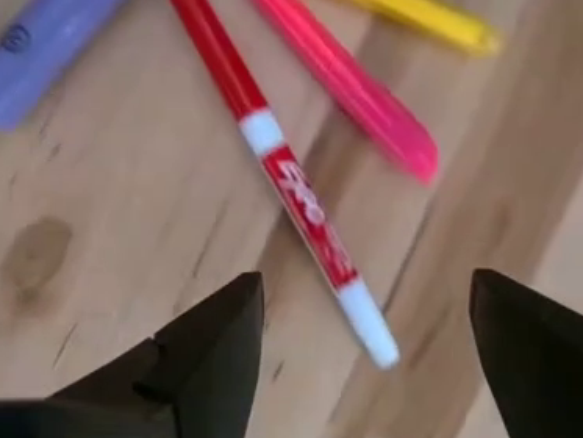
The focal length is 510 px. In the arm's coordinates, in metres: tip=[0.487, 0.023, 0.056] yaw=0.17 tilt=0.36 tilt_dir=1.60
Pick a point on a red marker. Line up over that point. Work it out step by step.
Red marker: at (219, 55)
Going straight down, the gripper lands at: (348, 261)
Error right in the picture ≈ -0.041 m
Error up in the picture ≈ 0.064 m
Picture right, in the arm's axes = (cos(yaw), sin(yaw)) = (cos(0.17), sin(0.17)) = (0.986, 0.169)
Picture up, in the arm's axes = (-sin(yaw), cos(yaw)) = (-0.169, 0.986)
Move = error right × picture right + error up × picture up = -0.041 × (0.986, 0.169) + 0.064 × (-0.169, 0.986) = (-0.051, 0.056) m
Target = tip + move = (0.487, 0.023) + (-0.051, 0.056) = (0.436, 0.079) m
Length of the move = √((-0.051)² + 0.056²) = 0.076 m
Lined up already (within 0.02 m)? 0.076 ≥ 0.02, so no
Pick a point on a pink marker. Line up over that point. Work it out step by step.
Pink marker: at (363, 96)
Going straight down, the gripper lands at: (348, 261)
Error right in the picture ≈ 0.004 m
Error up in the picture ≈ 0.052 m
Picture right, in the arm's axes = (cos(yaw), sin(yaw)) = (cos(0.17), sin(0.17)) = (0.986, 0.169)
Picture up, in the arm's axes = (-sin(yaw), cos(yaw)) = (-0.169, 0.986)
Move = error right × picture right + error up × picture up = 0.004 × (0.986, 0.169) + 0.052 × (-0.169, 0.986) = (-0.005, 0.052) m
Target = tip + move = (0.487, 0.023) + (-0.005, 0.052) = (0.482, 0.075) m
Length of the move = √((-0.005)² + 0.052²) = 0.052 m
Lined up already (within 0.02 m)? 0.052 ≥ 0.02, so no
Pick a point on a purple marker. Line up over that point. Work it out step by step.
Purple marker: at (0, 86)
Going straight down, the gripper lands at: (348, 261)
Error right in the picture ≈ -0.101 m
Error up in the picture ≈ 0.052 m
Picture right, in the arm's axes = (cos(yaw), sin(yaw)) = (cos(0.17), sin(0.17)) = (0.986, 0.169)
Picture up, in the arm's axes = (-sin(yaw), cos(yaw)) = (-0.169, 0.986)
Move = error right × picture right + error up × picture up = -0.101 × (0.986, 0.169) + 0.052 × (-0.169, 0.986) = (-0.108, 0.034) m
Target = tip + move = (0.487, 0.023) + (-0.108, 0.034) = (0.379, 0.057) m
Length of the move = √((-0.108)² + 0.034²) = 0.113 m
Lined up already (within 0.02 m)? 0.113 ≥ 0.02, so no
